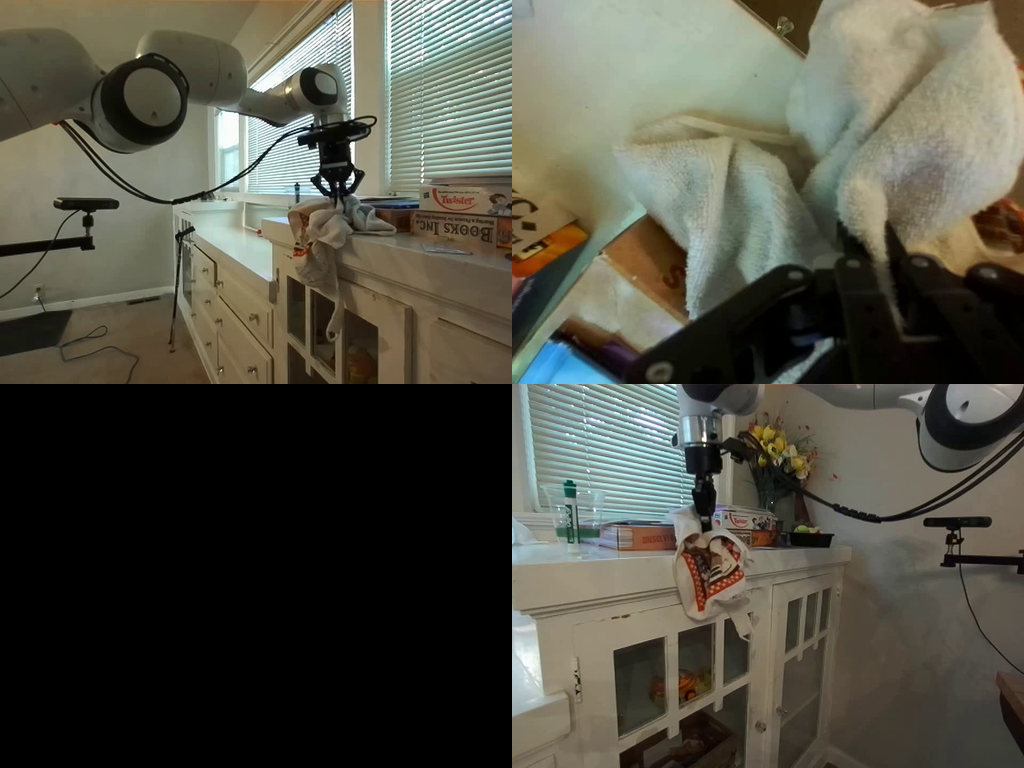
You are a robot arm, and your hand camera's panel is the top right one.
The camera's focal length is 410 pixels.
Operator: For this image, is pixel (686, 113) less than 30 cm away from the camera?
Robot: yep
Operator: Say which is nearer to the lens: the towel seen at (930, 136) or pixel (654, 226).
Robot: the towel seen at (930, 136)
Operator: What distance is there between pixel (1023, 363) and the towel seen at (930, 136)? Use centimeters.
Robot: 7.8 cm
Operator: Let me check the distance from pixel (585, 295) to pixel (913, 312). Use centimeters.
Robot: 14.0 cm
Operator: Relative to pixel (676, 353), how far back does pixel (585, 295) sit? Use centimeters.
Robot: 9.4 cm
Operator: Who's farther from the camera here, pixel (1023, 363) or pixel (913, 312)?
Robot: pixel (913, 312)
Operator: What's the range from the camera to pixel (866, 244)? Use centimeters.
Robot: 13.8 cm
